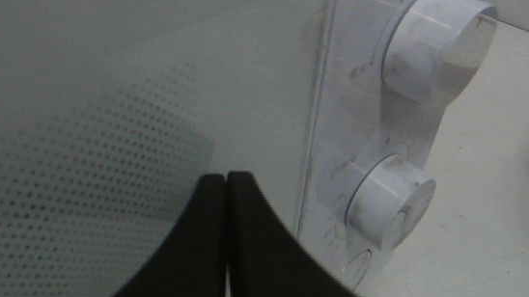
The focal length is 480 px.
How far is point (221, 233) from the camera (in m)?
0.093
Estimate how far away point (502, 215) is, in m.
0.334
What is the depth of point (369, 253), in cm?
23.9
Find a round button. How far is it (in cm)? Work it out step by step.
Location: (392, 198)
Endpoints: (365, 237), (414, 167)
Span in pixels = sqrt((414 - 365)^2 + (237 - 167)^2) = 85 px
Actual span: about 3.4 cm
Distance = focal length * actual span / span in pixels = 480 * 3.4 / 85 = 19.2 cm
